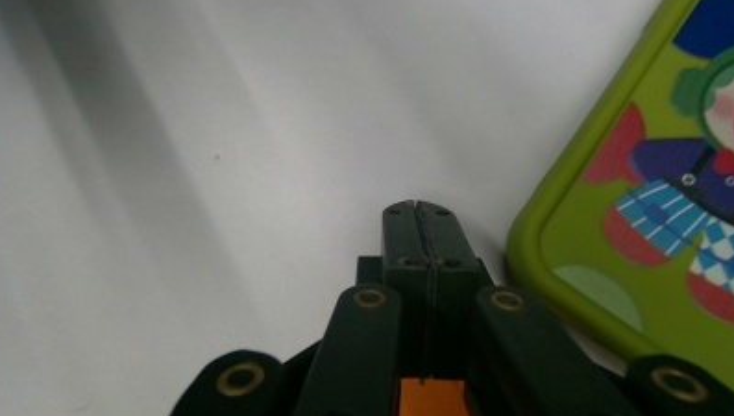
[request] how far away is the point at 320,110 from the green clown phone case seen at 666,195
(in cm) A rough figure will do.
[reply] 10cm
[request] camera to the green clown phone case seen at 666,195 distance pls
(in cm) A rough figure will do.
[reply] Somewhere near 10cm.
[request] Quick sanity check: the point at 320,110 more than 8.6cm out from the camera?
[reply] yes
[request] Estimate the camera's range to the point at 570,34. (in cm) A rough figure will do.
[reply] It's about 12cm away.
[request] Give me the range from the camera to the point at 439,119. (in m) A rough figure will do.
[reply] The camera is 0.12m from the point at 439,119.
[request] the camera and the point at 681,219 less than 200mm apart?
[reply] yes
